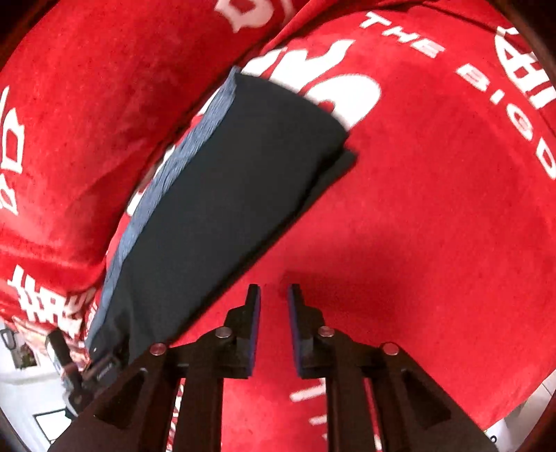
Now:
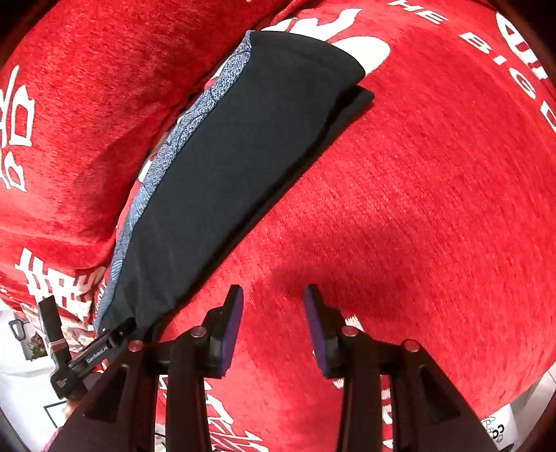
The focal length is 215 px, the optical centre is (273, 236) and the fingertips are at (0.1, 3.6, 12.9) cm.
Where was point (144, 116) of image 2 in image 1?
[131, 152]
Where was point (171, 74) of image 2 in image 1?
[157, 110]
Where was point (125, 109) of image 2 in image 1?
[112, 145]
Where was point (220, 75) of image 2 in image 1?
[205, 114]
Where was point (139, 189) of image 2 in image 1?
[128, 224]
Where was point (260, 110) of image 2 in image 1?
[241, 160]
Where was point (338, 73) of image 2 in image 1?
[317, 134]
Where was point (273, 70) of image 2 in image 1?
[254, 120]
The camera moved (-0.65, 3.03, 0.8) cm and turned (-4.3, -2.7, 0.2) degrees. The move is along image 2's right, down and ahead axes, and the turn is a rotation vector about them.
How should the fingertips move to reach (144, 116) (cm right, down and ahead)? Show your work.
In image 1: (131, 152)
Lens distortion: too large to triangulate
Estimated depth ≈ 20.5 cm
Right of the camera ≈ -16.4 cm
Down from the camera ≈ -15.3 cm
From the fingertips = (right, down, depth) − fingertips = (-16.4, -15.3, 20.5) − (0.1, 3.6, 12.9) = (-16.5, -18.9, 7.6) cm
Between the fingers? no
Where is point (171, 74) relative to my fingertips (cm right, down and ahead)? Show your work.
In image 1: (157, 110)
Lens distortion: too large to triangulate
Estimated depth ≈ 17.6 cm
Right of the camera ≈ -11.9 cm
Down from the camera ≈ -19.0 cm
From the fingertips = (right, down, depth) − fingertips = (-11.9, -19.0, 17.6) − (0.1, 3.6, 12.9) = (-12.0, -22.6, 4.7) cm
Between the fingers? no
